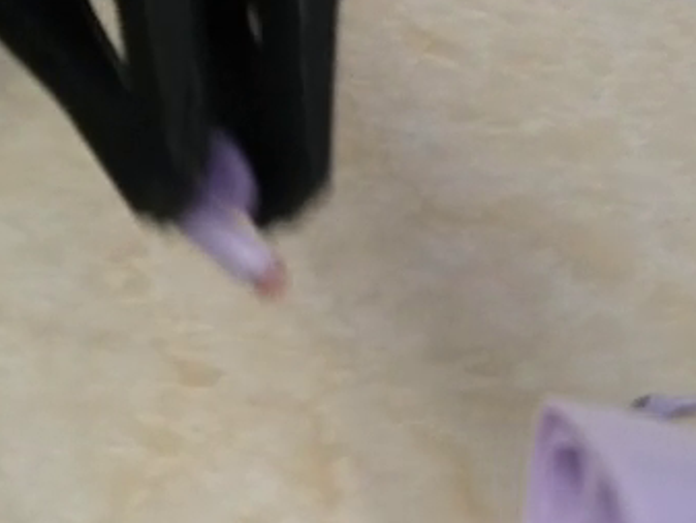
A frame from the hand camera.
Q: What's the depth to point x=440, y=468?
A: About 0.384 m
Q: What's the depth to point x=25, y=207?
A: About 0.491 m
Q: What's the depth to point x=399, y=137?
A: About 0.569 m
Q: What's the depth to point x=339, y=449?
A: About 0.388 m
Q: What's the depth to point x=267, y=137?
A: About 0.163 m
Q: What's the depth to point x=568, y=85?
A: About 0.638 m
